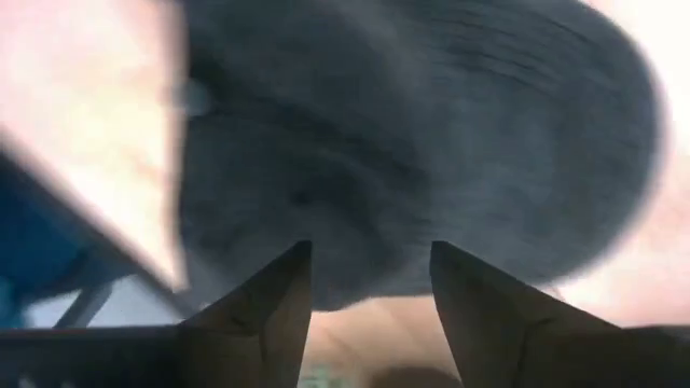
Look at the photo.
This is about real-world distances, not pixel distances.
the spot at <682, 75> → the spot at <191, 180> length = 0.208 m
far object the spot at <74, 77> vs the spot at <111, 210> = the spot at <111, 210>
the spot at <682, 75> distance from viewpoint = 0.132 m
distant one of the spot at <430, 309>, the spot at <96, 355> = the spot at <430, 309>
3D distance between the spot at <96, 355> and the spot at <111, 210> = 0.197 m
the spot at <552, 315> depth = 0.063 m
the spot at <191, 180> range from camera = 0.167 m
